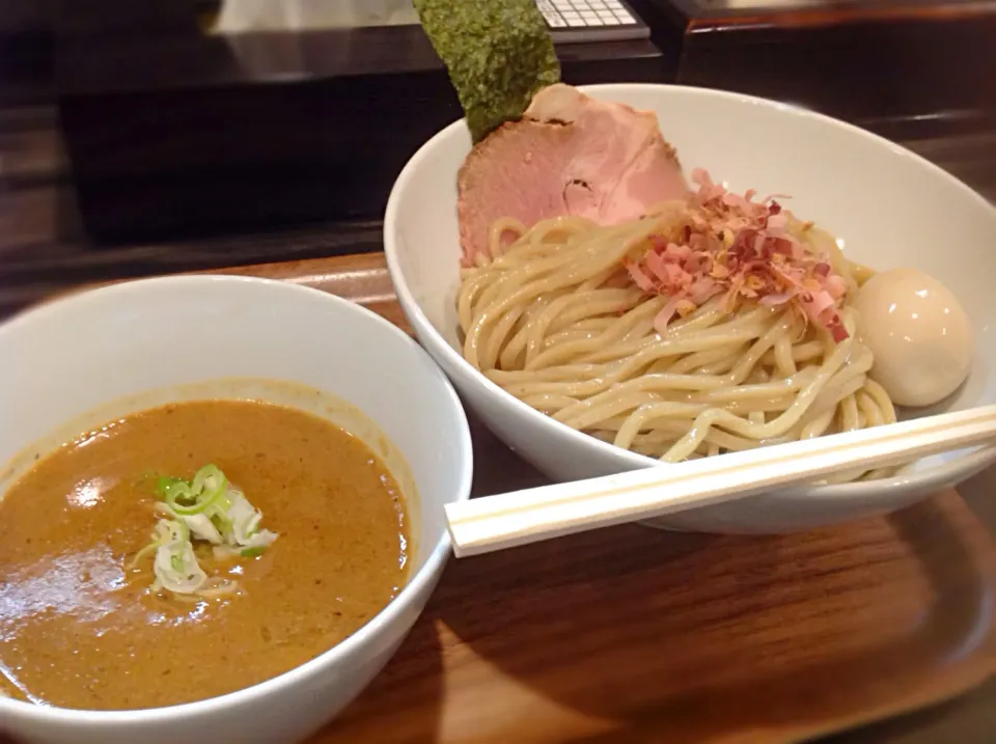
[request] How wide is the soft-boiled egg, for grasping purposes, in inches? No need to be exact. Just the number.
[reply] 2
